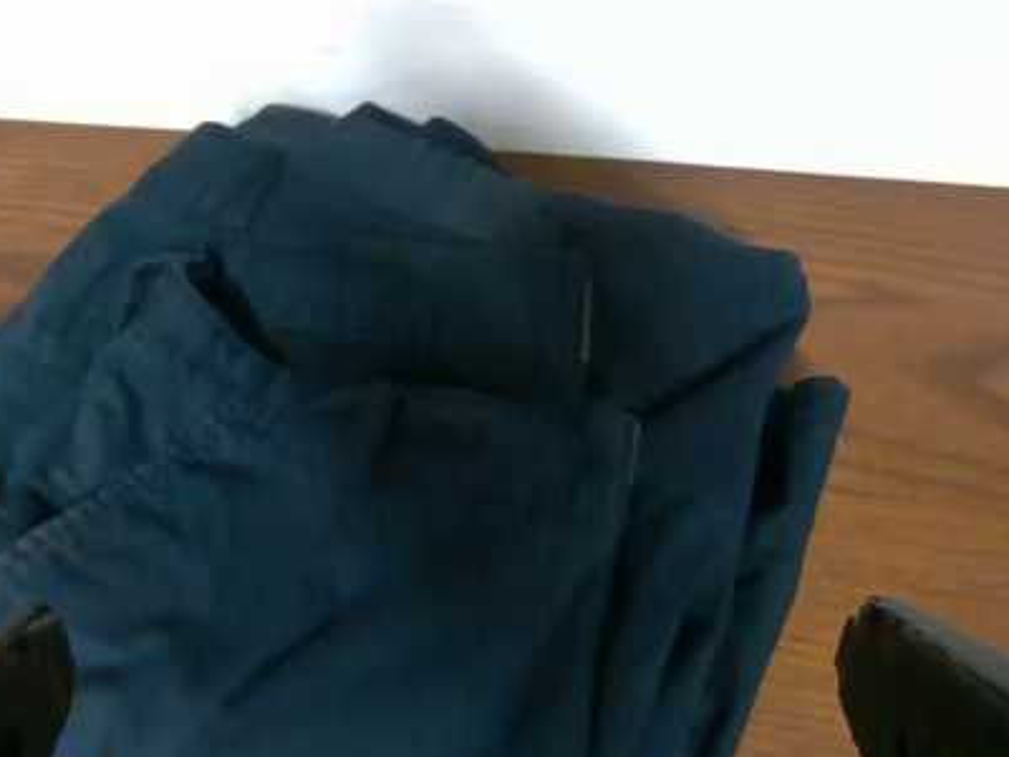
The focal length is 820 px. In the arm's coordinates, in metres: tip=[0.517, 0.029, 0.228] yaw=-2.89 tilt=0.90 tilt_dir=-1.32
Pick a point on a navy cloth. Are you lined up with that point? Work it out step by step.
Navy cloth: at (377, 440)
Going straight down, the gripper lands at: (454, 707)
Offset right in the picture: about -0.028 m
Offset up in the picture: about 0.088 m
Picture right, in the arm's axes = (cos(yaw), sin(yaw)) = (cos(-2.89), sin(-2.89)) = (-0.969, -0.249)
Picture up, in the arm's axes = (-sin(yaw), cos(yaw)) = (0.249, -0.969)
Move = offset right * picture right + offset up * picture up = -0.028 * (-0.969, -0.249) + 0.088 * (0.249, -0.969) = (0.049, -0.078) m
Target = tip + move = (0.517, 0.029) + (0.049, -0.078) = (0.566, -0.049) m
Length of the move = sqrt(0.049^2 + (-0.078)^2) = 0.092 m
Lined up (within 0.02 m)? 0.092 >= 0.02, so no
